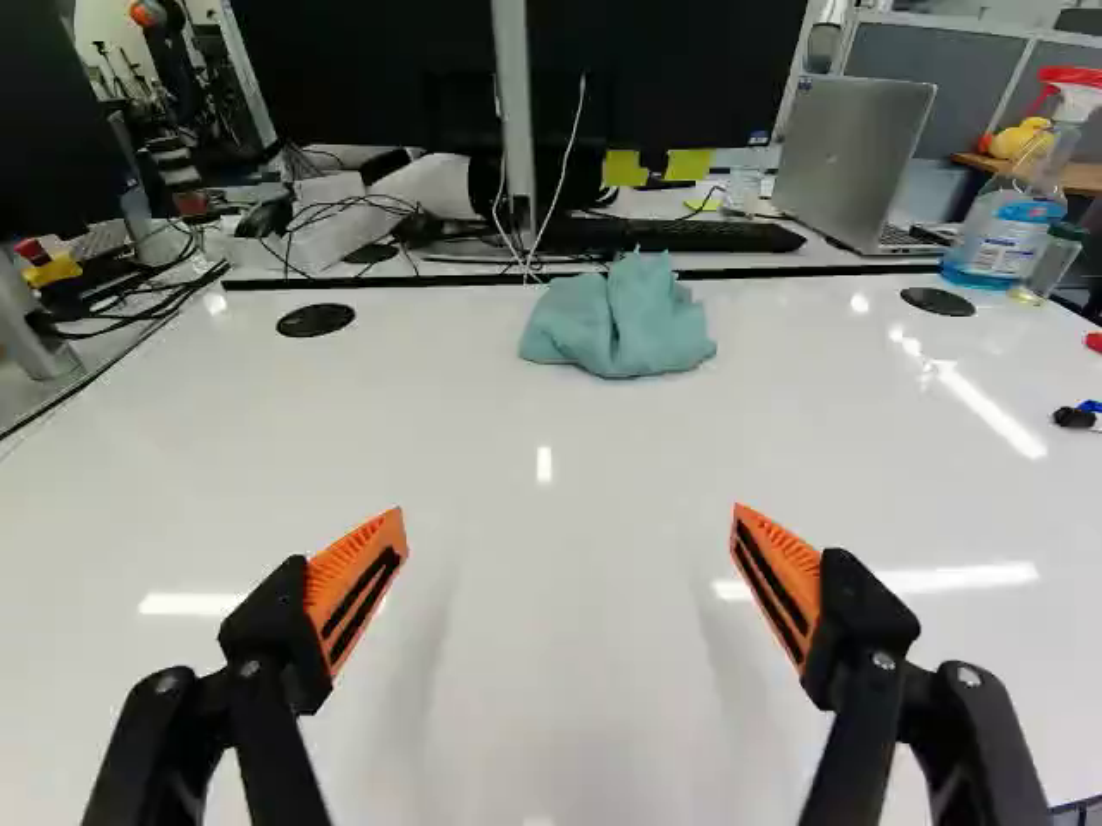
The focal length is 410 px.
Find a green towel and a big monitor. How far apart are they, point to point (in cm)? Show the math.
Green towel: at (620, 320), depth ≈ 45.5 cm
Big monitor: at (691, 67), depth ≈ 57.1 cm
Difference in the image plane ≈ 40.6 cm
Depth difference = 57.1 − 45.5 = 11.6 cm
Total distance = √(difference in the image plane² + depth difference²) = √(40.6² + 11.6²) = 42.2 cm
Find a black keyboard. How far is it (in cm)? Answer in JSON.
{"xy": [691, 236], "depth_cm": 66.1}
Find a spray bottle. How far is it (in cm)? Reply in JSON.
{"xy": [1002, 233], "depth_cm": 54.3}
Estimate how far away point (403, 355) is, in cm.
45.0
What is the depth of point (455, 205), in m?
0.729
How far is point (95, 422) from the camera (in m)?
0.352
